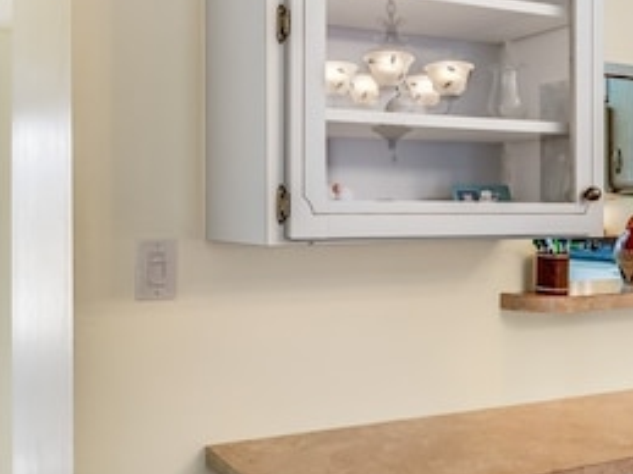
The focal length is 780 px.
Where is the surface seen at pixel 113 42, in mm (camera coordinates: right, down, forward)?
(-422, -404, 1587)

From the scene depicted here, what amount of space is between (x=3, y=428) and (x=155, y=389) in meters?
2.18

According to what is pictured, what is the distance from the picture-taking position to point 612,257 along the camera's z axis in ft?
8.79

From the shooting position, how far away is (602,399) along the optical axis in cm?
221

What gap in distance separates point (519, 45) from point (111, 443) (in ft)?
4.07

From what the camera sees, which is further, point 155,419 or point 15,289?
point 15,289

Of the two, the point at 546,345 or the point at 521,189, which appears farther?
the point at 546,345

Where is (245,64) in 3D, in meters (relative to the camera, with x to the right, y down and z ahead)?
(-0.14, -0.34, 1.50)

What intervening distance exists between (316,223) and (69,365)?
611 millimetres

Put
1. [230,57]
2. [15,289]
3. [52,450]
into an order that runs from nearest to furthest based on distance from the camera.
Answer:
1. [230,57]
2. [52,450]
3. [15,289]

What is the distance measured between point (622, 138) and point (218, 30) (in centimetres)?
143

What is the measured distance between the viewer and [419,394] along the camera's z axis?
1.96 m

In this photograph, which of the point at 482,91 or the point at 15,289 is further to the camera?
the point at 15,289

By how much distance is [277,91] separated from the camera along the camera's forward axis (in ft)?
4.70

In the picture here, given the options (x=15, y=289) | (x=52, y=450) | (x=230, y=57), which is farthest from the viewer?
(x=15, y=289)

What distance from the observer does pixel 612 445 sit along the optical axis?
1.75 meters

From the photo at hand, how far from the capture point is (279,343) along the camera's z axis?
1.78 m

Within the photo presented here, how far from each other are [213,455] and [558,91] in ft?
3.61

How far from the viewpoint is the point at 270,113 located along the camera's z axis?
1.43 m

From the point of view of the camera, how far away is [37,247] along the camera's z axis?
200 cm

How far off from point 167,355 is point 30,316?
66cm

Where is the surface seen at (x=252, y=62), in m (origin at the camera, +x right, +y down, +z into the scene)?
(-0.12, -0.33, 1.47)

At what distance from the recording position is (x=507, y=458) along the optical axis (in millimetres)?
1654
